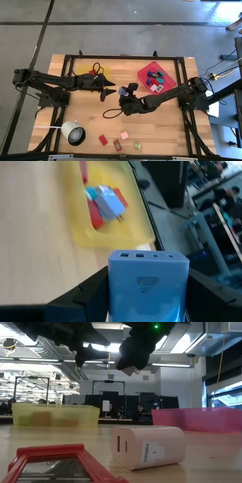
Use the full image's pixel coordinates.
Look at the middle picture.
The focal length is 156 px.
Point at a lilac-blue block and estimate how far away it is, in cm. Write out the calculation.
Location: (148, 289)
Opposite edges: (109, 291), (186, 291)
Span in the image = 186 − 109 = 77 px
Actual span ≈ 4.3 cm
Depth = focal length × actual span ÷ span in the image = 156 × 4.3 ÷ 77 = 8.7 cm
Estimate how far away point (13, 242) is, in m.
0.213
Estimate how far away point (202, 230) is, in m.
2.957
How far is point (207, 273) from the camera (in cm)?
261.8
